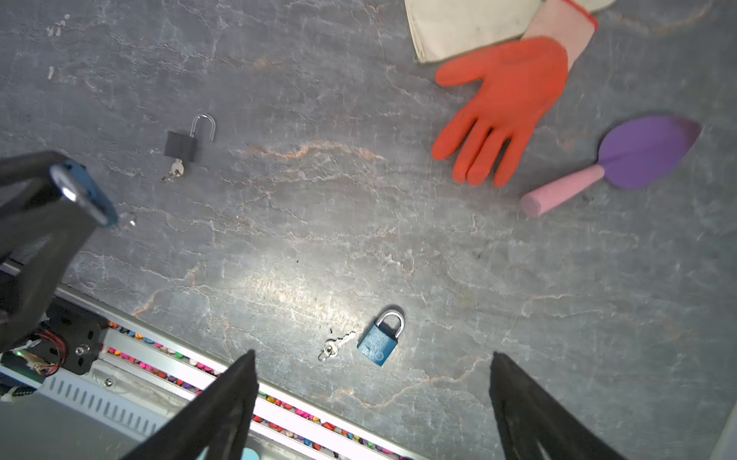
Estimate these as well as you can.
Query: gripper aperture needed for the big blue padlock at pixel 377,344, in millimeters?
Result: I'd estimate 36mm.
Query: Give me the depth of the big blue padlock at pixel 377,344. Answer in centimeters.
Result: Roughly 30.8cm from the viewpoint.
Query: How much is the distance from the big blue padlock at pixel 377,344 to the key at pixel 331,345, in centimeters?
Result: It's about 6.0cm.
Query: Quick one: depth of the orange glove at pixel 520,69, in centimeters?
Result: I'd say 28.8cm.
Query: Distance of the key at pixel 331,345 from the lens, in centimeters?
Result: 32.3cm from the camera.
